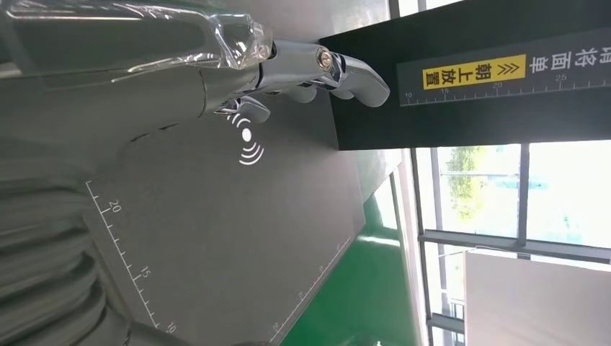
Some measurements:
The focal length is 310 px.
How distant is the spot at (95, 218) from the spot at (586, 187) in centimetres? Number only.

351.0

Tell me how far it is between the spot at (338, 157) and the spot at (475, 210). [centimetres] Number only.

332.4

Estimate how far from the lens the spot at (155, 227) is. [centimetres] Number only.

20.9

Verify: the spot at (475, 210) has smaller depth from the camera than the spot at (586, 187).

No

